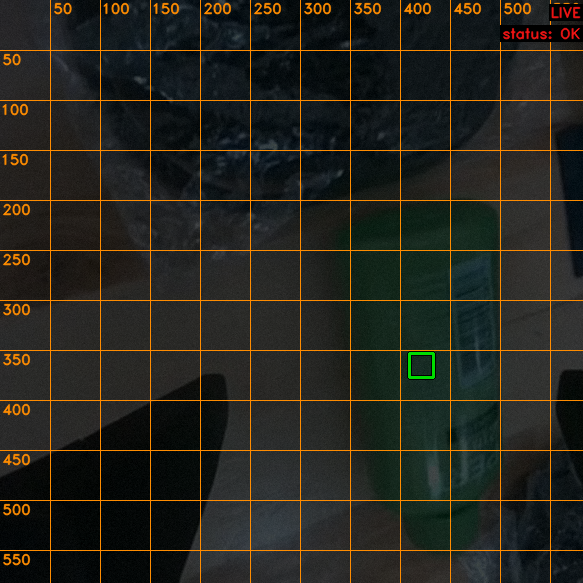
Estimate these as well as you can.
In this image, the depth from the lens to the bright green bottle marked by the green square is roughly 11.8 centimetres.
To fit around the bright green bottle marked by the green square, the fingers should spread 3.6 centimetres.
